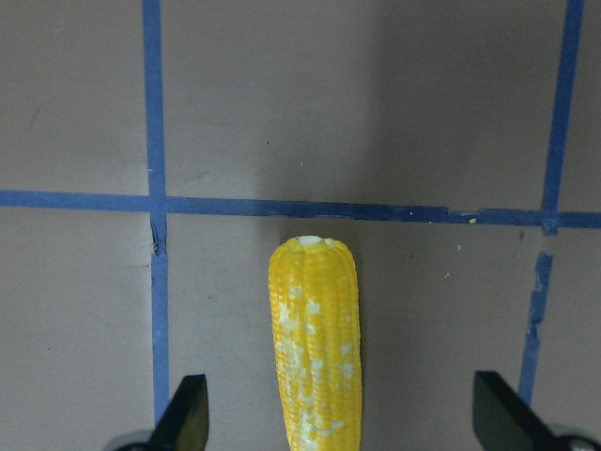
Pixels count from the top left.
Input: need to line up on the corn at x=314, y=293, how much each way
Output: 0.007 meters to the left and 0.016 meters up
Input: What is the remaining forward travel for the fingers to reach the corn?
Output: 0.065 meters
